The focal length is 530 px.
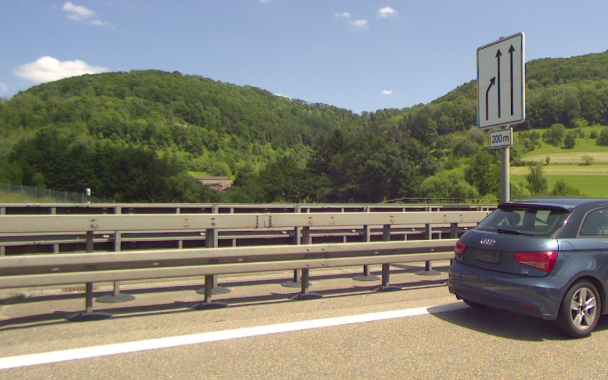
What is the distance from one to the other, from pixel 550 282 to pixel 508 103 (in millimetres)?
5297

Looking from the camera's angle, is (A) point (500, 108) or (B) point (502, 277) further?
(A) point (500, 108)

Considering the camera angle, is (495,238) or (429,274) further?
(429,274)

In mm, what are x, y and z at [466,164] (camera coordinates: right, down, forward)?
(24194, -3714, 75849)

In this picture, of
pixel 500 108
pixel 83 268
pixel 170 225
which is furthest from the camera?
pixel 500 108

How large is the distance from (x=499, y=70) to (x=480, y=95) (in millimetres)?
577

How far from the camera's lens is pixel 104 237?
7.53 metres

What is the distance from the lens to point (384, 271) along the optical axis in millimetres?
9462

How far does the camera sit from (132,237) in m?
7.78

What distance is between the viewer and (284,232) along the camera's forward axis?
8.65 m

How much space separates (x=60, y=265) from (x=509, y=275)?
4.66m

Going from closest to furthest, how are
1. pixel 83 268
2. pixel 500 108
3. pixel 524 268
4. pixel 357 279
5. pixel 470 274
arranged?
pixel 524 268 → pixel 470 274 → pixel 83 268 → pixel 357 279 → pixel 500 108

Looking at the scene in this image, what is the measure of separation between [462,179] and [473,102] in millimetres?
66494

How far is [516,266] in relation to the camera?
4.89 meters

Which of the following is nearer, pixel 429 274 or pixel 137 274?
pixel 429 274

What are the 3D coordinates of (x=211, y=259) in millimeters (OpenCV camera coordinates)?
(-1098, 812, 6617)

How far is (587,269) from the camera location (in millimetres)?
5192

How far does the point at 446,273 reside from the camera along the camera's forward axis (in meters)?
5.38

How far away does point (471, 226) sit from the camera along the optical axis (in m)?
5.37

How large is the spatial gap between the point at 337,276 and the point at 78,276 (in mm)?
4117

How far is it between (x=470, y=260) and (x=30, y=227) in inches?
185

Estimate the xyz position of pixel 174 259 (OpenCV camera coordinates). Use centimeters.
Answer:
(-151, 79, 649)

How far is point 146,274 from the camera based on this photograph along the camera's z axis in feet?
20.5
